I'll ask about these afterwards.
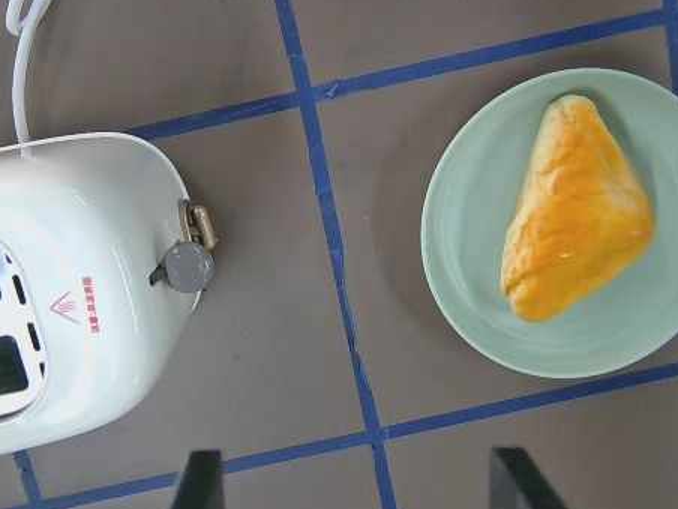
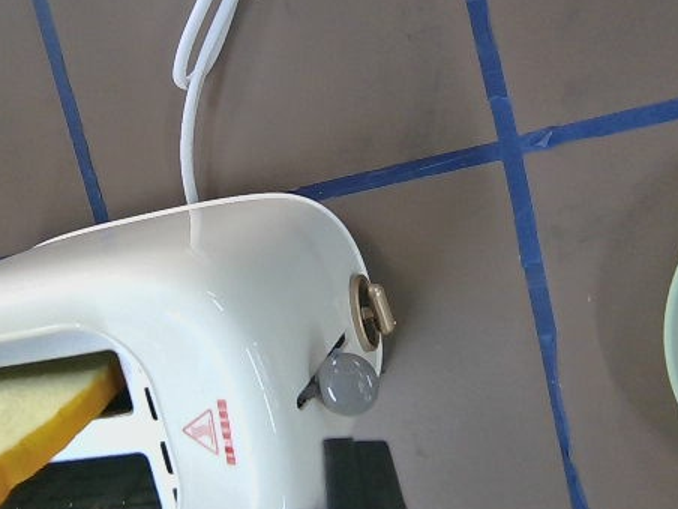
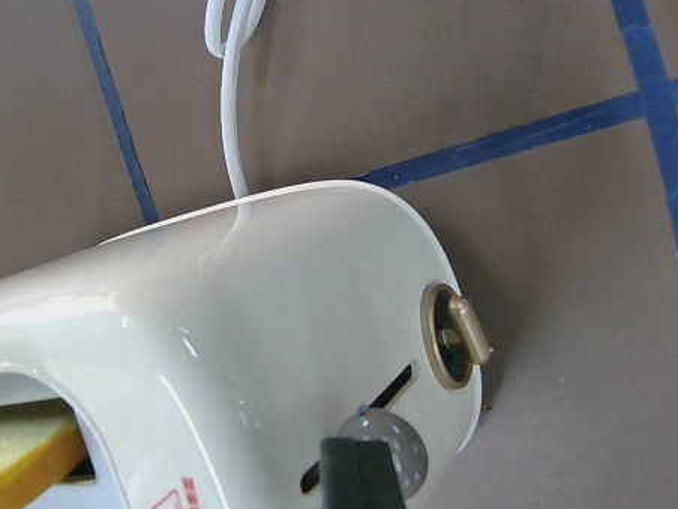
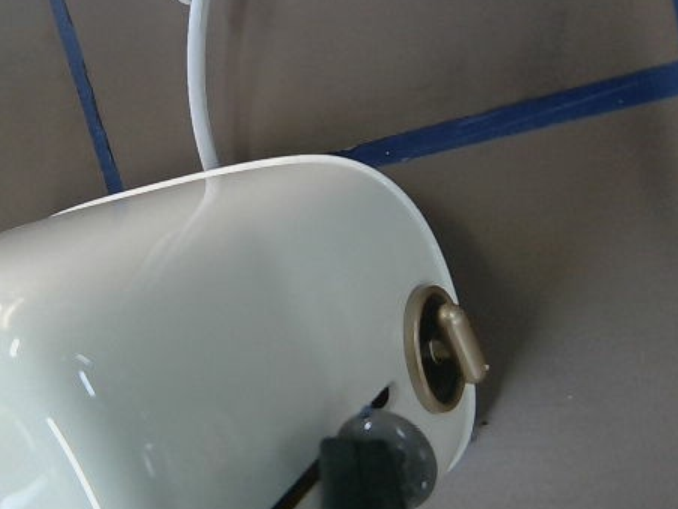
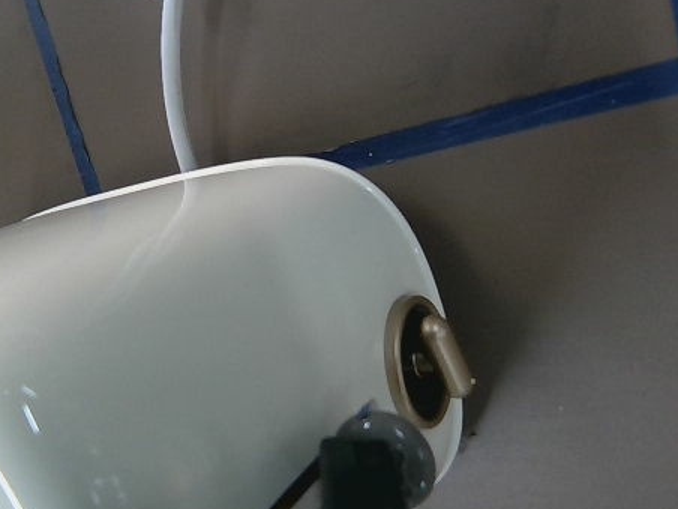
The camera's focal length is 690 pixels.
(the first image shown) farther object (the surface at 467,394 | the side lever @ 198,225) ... The surface at 467,394
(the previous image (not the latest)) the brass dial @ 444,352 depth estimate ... 8.5 inches
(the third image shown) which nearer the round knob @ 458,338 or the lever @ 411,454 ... The lever
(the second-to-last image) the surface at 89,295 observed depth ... 5.6 inches
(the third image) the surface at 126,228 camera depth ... 14.8 inches
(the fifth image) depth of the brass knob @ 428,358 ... 8.1 inches
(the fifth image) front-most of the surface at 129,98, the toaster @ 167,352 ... The toaster @ 167,352
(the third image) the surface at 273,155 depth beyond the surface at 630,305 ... 2.0 inches
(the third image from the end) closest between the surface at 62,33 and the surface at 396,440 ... The surface at 396,440
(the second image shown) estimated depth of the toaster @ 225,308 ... 9.8 inches
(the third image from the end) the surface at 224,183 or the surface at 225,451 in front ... The surface at 225,451
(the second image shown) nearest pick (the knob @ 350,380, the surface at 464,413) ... The knob @ 350,380
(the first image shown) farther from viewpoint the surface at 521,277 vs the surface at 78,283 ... The surface at 521,277
